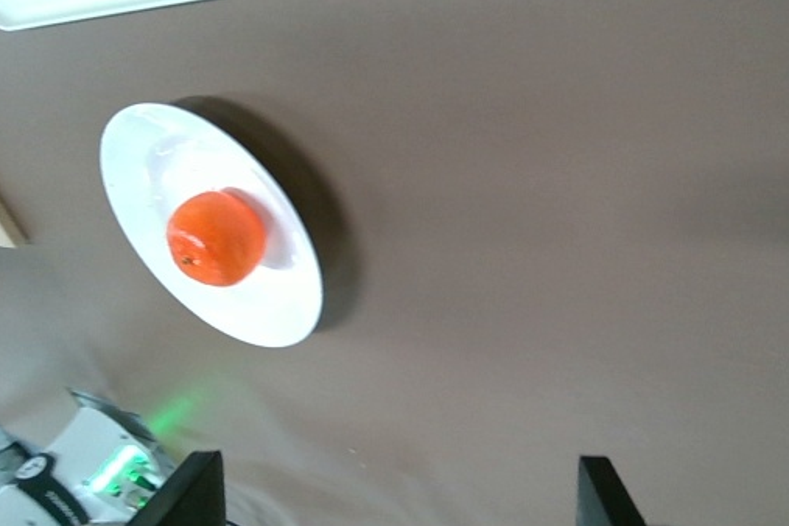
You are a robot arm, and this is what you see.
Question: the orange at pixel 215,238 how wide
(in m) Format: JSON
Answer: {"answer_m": 0.073}

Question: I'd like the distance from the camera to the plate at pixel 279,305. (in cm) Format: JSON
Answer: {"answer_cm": 51.8}

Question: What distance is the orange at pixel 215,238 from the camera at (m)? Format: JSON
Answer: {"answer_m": 0.450}

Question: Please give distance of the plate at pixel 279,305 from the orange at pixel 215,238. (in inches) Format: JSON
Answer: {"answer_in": 3.7}

